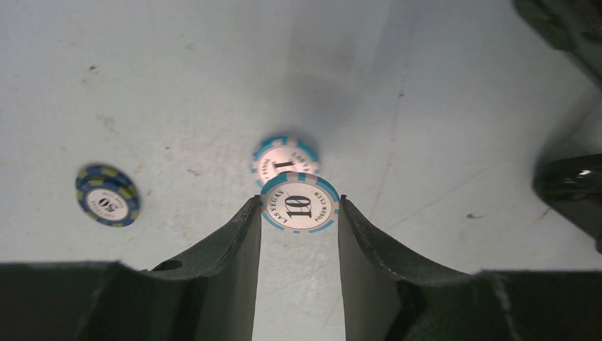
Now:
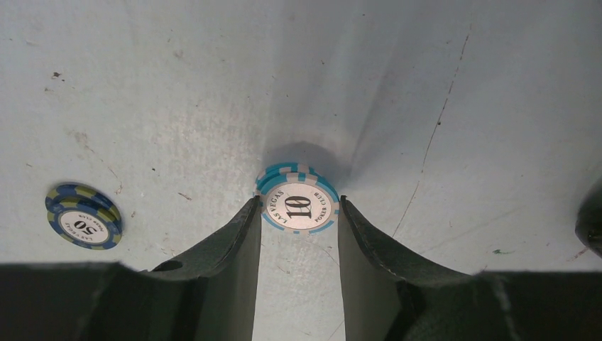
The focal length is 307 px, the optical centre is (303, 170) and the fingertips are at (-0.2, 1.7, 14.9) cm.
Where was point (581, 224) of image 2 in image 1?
[535, 182]
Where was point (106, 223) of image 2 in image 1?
[126, 200]
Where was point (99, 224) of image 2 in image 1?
[120, 201]
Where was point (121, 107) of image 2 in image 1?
[142, 93]
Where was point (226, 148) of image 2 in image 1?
[228, 125]
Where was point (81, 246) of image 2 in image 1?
[104, 223]
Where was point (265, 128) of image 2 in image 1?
[259, 106]
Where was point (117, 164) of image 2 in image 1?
[137, 145]
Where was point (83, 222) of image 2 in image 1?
[106, 200]
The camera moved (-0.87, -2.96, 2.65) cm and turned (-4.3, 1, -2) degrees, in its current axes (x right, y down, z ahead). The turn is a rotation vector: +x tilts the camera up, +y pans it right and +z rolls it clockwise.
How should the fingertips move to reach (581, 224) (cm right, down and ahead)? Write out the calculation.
In image 1: (535, 182)
Lens distortion: small
Corrected for the turn = (535, 182) rotated by (4.3, -1, 2) degrees = (526, 167)
Shift in y = 167 - 224 = -57 px
Pixels from centre = 167 - 170 = -3 px
Depth = (focal length * move down - pixels from centre * move ahead) / shift = (307 * (-2.96) - (-3) * 2.65) / (-57) = (-908.72 - (-7.95)) / (-57) = -900.77 / (-57) = 15.8 cm
Right of the camera: about 14.5 cm
Down from the camera: about 2.8 cm
From the fingertips = (right, down, depth) - fingertips = (14.5, 2.8, 15.8) - (-0.2, 1.7, 14.9) = (14.7, 1.1, 0.9) cm
Between the fingers? no
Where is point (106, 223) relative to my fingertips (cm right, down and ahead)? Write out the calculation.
In image 1: (126, 200)
Lens distortion: small
Corrected for the turn = (126, 200) rotated by (4.3, -1, 2) degrees = (119, 171)
Shift in y = 171 - 223 = -52 px
Pixels from centre = 171 - 170 = 1 px
Depth = (focal length * move down - pixels from centre * move ahead) / shift = (307 * (-2.96) - 1 * 2.65) / (-52) = (-908.72 - 2.65) / (-52) = -911.37 / (-52) = 17.5 cm
Right of the camera = (x - centre x) * depth / focal length = (106 - 303) * 17.5 / 307 = -11.2 cm
Down from the camera = (y - centre y) * depth / focal length = (223 - 170) * 17.5 / 307 = 3.0 cm
From the fingertips = (right, down, depth) - fingertips = (-11.2, 3.0, 17.5) - (-0.2, 1.7, 14.9) = (-11.0, 1.3, 2.6) cm
Between the fingers? no
